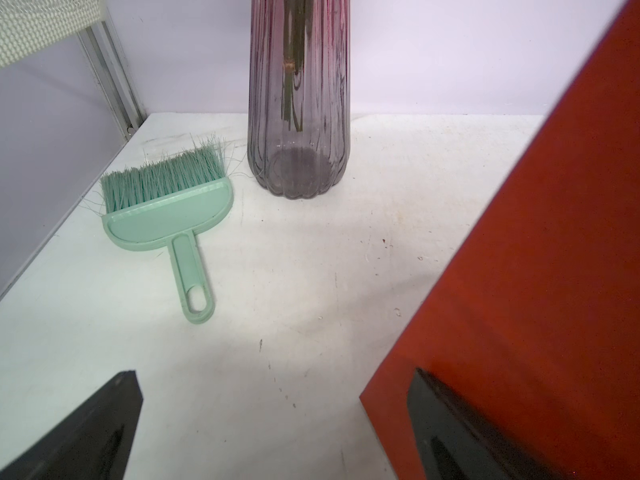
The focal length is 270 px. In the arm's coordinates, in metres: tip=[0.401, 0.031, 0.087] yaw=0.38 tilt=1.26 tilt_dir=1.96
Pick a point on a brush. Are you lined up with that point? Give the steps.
Brush: at (164, 215)
Where the gripper would land, going straight down: (290, 436)
Gap right in the image ~ -0.114 m
Gap up in the image ~ 0.161 m
Image right, in the arm's axes = (cos(yaw), sin(yaw)) = (cos(0.38), sin(0.38)) = (0.929, 0.371)
Image up, in the arm's axes = (-sin(yaw), cos(yaw)) = (-0.371, 0.929)
Move = gap right * image right + gap up * image up = -0.114 * (0.929, 0.371) + 0.161 * (-0.371, 0.929) = (-0.166, 0.107) m
New position = tip + move = (0.401, 0.031) + (-0.166, 0.107) = (0.235, 0.138) m
Length of the move = sqrt((-0.166)**2 + 0.107**2) = 0.197 m
Lined up (within 0.02 m)? 0.197 >= 0.02, so no
